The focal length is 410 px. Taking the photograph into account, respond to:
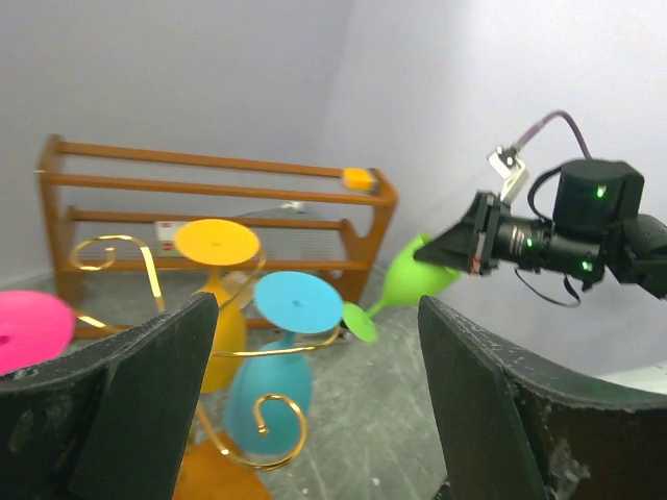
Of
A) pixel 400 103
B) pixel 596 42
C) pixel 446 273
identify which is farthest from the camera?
pixel 400 103

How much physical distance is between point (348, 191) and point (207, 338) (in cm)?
54.9

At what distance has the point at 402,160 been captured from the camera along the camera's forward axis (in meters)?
0.95

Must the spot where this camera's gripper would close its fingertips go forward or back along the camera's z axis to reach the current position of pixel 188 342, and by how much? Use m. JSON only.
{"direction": "back", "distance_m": 0.031}

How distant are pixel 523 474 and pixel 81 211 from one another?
731 mm

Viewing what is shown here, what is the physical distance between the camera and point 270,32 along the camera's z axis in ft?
2.65

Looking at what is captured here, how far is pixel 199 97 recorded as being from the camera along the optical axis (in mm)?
779

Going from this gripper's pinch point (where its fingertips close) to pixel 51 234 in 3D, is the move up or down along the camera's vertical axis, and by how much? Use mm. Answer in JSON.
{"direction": "up", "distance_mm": 41}

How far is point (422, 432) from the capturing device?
2.198 ft

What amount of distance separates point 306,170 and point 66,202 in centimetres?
38.9

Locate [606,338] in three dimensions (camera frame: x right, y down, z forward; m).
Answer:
(0.528, 0.165, 0.779)

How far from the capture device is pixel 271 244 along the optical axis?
74.0cm

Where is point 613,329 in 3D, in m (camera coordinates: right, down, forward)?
(0.532, 0.146, 0.765)

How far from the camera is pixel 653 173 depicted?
661mm

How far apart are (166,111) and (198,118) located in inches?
2.74

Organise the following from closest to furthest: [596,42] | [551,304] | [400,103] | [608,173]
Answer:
[608,173] → [596,42] → [551,304] → [400,103]

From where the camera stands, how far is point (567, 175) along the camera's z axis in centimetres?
40.3

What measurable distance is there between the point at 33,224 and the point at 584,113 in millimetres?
967

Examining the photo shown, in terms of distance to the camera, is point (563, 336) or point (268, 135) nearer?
point (563, 336)

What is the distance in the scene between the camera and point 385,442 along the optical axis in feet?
2.09

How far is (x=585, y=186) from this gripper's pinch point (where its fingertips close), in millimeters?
355

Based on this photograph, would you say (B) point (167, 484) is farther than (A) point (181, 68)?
No

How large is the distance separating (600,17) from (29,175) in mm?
955

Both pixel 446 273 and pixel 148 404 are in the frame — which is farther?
pixel 446 273

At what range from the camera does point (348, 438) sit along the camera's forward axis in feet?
2.06

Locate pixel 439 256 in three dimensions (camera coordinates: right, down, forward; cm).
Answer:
(13.6, 0.5, 51.9)

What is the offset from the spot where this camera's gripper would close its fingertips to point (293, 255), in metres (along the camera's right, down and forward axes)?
(-0.071, -0.013, 0.579)
